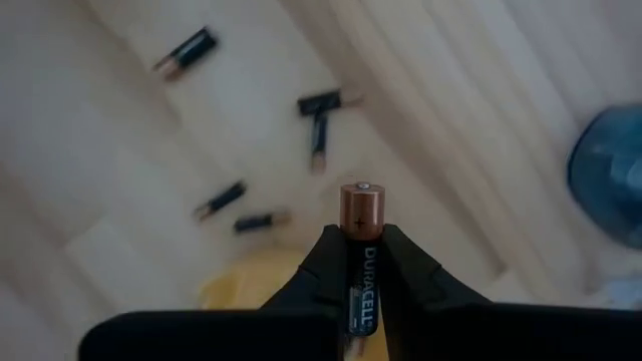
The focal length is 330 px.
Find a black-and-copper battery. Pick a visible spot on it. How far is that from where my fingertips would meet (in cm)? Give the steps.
Where the fingertips would meet: pixel (354, 238), depth: about 10.9 cm
Black-and-copper battery: pixel (184, 56), depth: about 22.7 cm
Forward = object depth - fingertip depth = 22.7 - 10.9 = 11.8 cm
Right of the fingertips: about -10.8 cm
Down from the fingertips: about -10.7 cm
Distance = sqrt(forward^2 + right^2 + down^2) = sqrt(11.8^2 + (-10.8)^2 + (-10.7)^2) = 19.2 cm
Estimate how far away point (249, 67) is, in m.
0.243
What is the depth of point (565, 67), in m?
0.260
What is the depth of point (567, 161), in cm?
26.8
